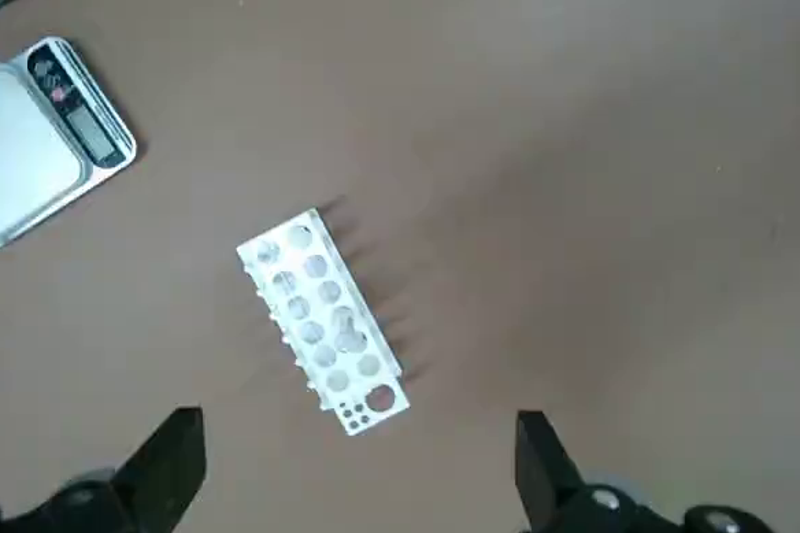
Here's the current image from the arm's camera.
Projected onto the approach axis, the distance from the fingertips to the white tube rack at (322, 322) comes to 0.36m.
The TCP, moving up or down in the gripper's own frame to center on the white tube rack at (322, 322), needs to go 0.07m down.
